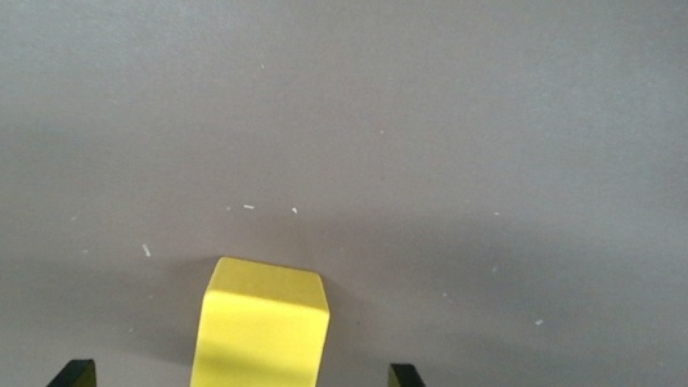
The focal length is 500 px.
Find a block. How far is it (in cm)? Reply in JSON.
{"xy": [260, 337], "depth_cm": 19.6}
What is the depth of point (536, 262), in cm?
23.4
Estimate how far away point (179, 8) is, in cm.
21.9
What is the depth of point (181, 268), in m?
0.24
